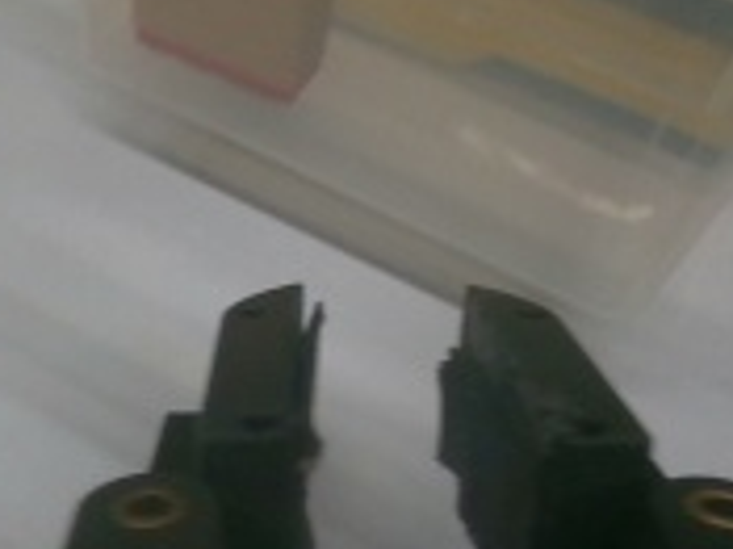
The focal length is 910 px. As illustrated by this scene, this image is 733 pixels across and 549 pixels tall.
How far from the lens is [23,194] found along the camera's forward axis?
18.1 cm

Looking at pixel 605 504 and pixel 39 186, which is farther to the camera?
pixel 39 186

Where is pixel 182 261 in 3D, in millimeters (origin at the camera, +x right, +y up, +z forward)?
(-37, 2, 178)

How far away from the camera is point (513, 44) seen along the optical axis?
0.14 metres

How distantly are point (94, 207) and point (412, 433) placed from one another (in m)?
0.08

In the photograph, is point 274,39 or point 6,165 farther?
point 6,165

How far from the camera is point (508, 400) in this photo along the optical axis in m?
0.09

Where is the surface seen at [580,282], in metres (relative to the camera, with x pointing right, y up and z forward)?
(0.039, -0.002, 0.172)

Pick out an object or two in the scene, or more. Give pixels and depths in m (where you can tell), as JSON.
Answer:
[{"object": "small tan block", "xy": [232, 6], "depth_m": 0.149}, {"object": "clear drawer", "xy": [580, 69]}]

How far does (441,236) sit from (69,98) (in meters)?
0.09

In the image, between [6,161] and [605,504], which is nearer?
[605,504]

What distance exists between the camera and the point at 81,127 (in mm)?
197

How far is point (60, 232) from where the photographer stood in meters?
0.18

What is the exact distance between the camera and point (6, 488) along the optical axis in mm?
140

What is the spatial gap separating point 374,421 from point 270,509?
0.285ft

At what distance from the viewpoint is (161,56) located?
16.2 centimetres

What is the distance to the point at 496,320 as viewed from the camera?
0.10m

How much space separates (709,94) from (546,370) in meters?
0.06
